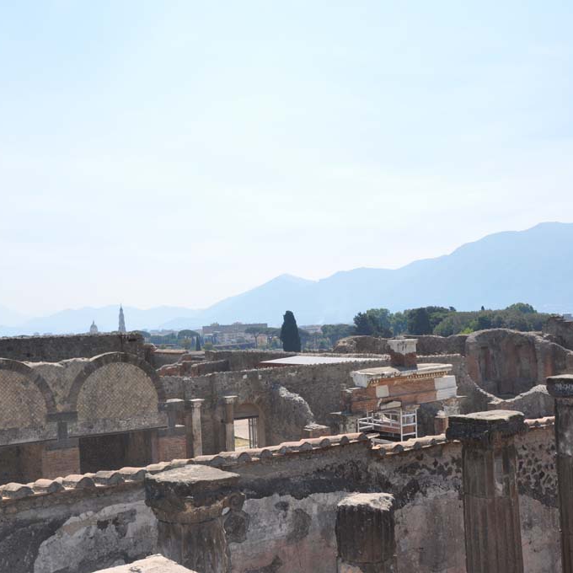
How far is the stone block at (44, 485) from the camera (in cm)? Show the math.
Endpoints: (30, 486), (62, 484)
Real size ≈ 32.4 cm
Size in pixels = sqrt((62 - 30)^2 + (486 - 484)^2) = 32 px
Focal length ≈ 640 px
Distance = focal length * real size / size in pixels = 640 * 32.4 / 32 = 648.0 cm
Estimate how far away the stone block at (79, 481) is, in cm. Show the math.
Endpoints: (62, 483), (94, 480)
Real size ≈ 32.8 cm
Size in pixels = sqrt((94 - 62)^2 + (483 - 480)^2) = 32 px
Distance = focal length * real size / size in pixels = 640 * 32.8 / 32 = 656.0 cm
